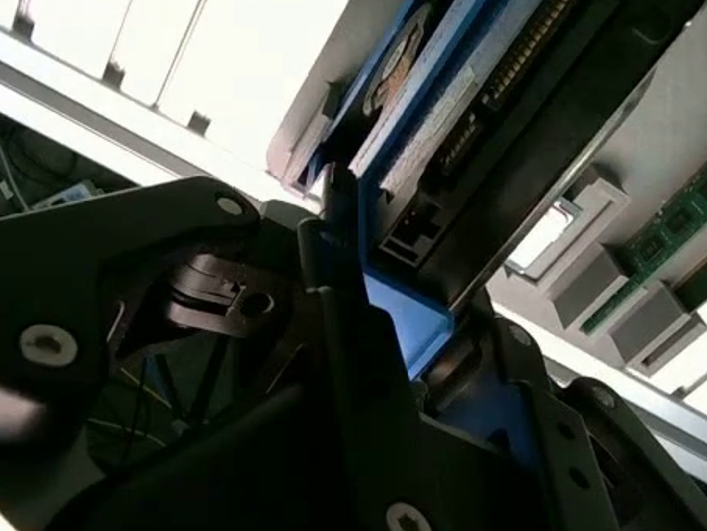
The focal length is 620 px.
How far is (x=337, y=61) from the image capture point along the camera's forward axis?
9.50 inches

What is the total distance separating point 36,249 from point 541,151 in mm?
89

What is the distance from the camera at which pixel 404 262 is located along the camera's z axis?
0.132 metres

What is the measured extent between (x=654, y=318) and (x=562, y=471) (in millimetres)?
215

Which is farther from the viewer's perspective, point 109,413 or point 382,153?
point 109,413

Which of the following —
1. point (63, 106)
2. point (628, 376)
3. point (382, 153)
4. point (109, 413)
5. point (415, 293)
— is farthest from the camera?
point (109, 413)

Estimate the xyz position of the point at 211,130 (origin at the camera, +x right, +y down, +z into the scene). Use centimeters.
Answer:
(-6.2, -5.9, 26.5)

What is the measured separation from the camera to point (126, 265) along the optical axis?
0.085m

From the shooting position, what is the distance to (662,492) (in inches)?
4.06

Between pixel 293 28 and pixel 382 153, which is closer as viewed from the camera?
pixel 382 153

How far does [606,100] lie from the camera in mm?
112

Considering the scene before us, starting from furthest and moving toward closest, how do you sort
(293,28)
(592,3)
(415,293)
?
(293,28) → (415,293) → (592,3)

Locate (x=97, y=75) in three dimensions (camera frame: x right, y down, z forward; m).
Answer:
(-0.108, -0.080, 0.255)

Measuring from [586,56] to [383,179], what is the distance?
0.166ft

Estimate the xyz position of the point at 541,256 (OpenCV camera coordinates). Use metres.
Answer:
(0.081, -0.004, 0.270)

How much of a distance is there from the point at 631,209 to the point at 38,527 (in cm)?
25.9

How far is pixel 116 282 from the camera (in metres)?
0.085

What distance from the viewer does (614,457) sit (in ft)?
0.364

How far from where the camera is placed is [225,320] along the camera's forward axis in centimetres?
10.7

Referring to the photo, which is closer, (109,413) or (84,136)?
(84,136)

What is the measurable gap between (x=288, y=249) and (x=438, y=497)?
0.188 feet

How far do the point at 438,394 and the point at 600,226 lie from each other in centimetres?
16.5

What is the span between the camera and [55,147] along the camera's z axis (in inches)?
45.87
